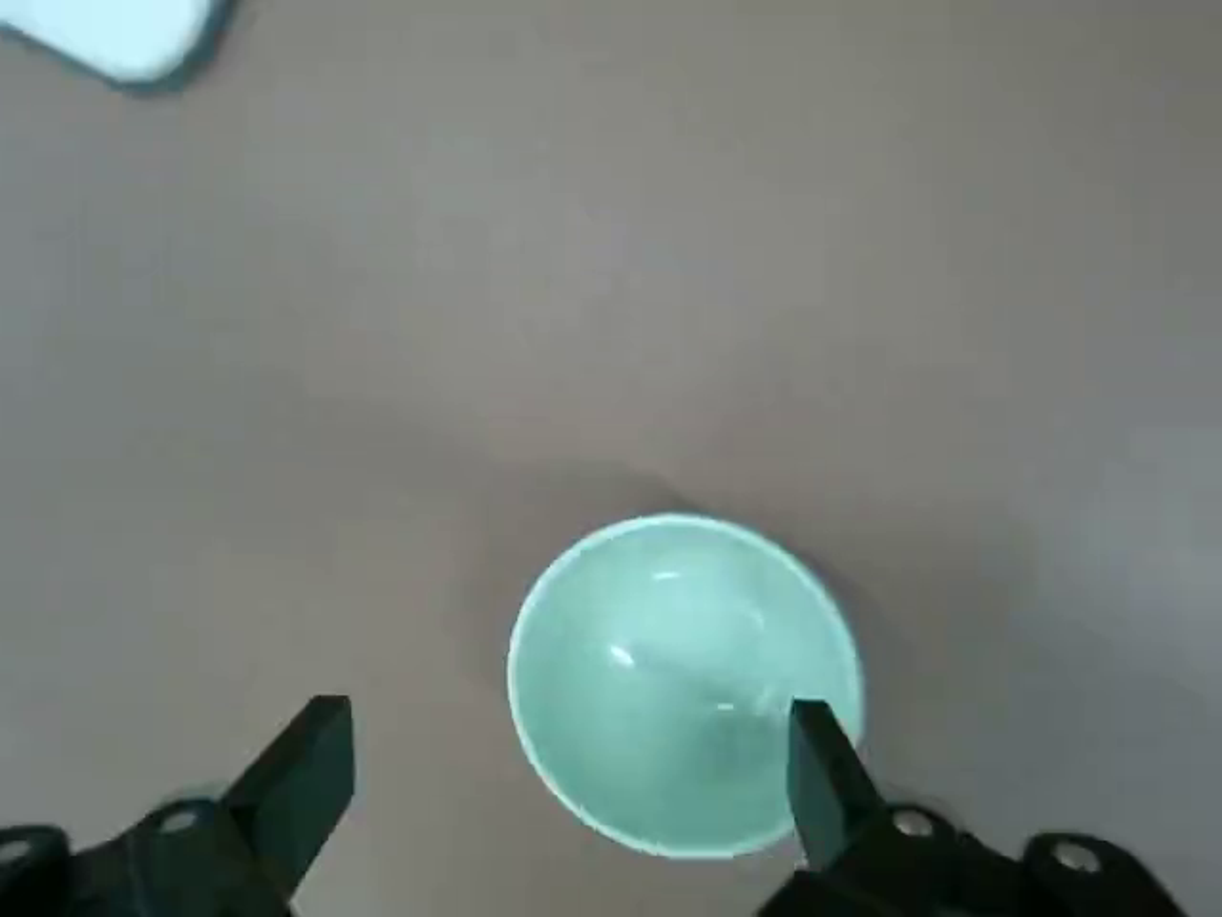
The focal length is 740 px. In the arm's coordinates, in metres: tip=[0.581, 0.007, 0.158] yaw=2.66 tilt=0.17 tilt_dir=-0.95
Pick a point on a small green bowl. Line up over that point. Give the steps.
Small green bowl: pixel (669, 640)
Where the gripper would land: (655, 575)
Error right in the image ~ 0.006 m
Error up in the image ~ -0.029 m
Image right, in the arm's axes = (cos(yaw), sin(yaw)) = (cos(2.66), sin(2.66)) = (-0.886, 0.463)
Image up, in the arm's axes = (-sin(yaw), cos(yaw)) = (-0.463, -0.886)
Move = error right * image right + error up * image up = 0.006 * (-0.886, 0.463) + (-0.029) * (-0.463, -0.886) = (0.008, 0.028) m
Goal = tip + move = (0.581, 0.007) + (0.008, 0.028) = (0.589, 0.035) m
Distance to move = sqrt(0.008**2 + 0.028**2) = 0.029 m
Lined up to begin with (within 0.02 m)? 0.029 >= 0.02, so no
